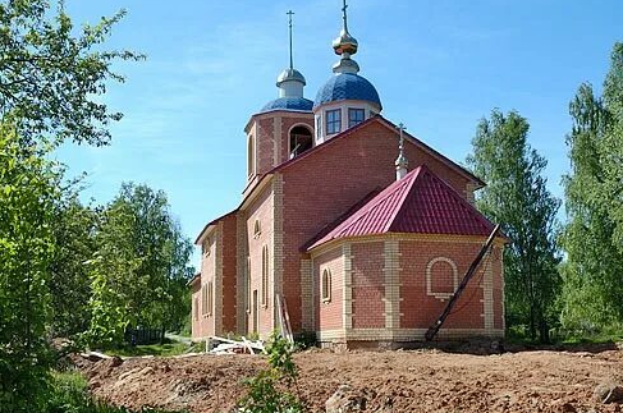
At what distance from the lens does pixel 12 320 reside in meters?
5.68

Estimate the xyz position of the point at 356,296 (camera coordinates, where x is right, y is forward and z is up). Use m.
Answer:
(1.23, 21.84, -2.50)

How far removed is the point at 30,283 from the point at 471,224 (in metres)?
17.8

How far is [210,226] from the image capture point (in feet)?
109

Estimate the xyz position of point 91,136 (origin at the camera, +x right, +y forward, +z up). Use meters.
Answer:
(-3.96, 13.91, 1.27)

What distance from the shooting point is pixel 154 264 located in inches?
1800

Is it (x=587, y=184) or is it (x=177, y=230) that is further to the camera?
(x=177, y=230)

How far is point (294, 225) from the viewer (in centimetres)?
2580

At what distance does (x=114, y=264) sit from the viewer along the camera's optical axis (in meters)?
32.7

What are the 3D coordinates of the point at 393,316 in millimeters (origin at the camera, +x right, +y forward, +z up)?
(2218, 21474, -3009)

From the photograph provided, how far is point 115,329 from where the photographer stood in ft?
21.0

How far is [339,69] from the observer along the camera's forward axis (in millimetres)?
32856

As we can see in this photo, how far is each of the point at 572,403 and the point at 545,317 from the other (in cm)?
3230

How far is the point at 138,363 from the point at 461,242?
969 cm

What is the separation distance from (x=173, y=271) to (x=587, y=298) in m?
33.4

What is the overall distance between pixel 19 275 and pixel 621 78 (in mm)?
34300

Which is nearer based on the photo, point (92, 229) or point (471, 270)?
point (92, 229)

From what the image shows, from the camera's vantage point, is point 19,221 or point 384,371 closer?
point 19,221

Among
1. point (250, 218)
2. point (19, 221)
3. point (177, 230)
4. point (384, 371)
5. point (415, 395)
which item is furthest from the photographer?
point (177, 230)

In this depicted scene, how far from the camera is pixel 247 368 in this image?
14.7m

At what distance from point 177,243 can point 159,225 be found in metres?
5.80

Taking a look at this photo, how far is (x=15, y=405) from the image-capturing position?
5.70 m

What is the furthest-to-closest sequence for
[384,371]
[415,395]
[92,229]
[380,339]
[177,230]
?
1. [177,230]
2. [380,339]
3. [92,229]
4. [384,371]
5. [415,395]
